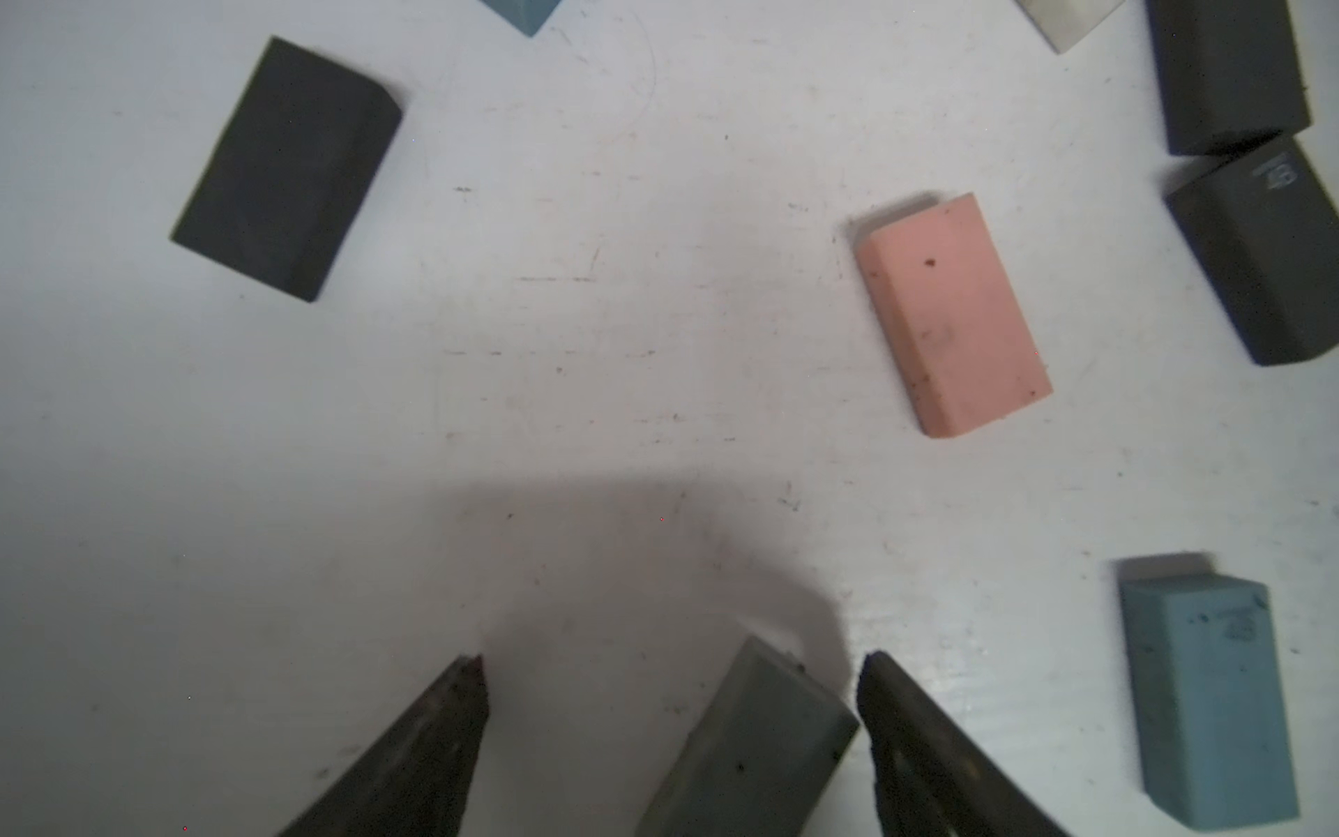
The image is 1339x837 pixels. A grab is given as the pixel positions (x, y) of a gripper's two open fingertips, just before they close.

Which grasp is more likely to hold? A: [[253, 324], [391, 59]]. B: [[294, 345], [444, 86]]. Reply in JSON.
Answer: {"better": "A", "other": "slips"}

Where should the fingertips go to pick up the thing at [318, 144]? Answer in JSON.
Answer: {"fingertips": [[193, 128], [405, 225]]}

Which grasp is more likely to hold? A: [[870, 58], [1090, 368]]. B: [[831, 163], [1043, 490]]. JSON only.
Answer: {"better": "B", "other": "slips"}

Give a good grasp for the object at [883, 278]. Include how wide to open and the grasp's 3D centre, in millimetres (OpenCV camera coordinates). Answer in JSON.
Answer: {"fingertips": [[846, 363], [1036, 280]], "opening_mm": 47, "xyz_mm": [61, -18, 104]}

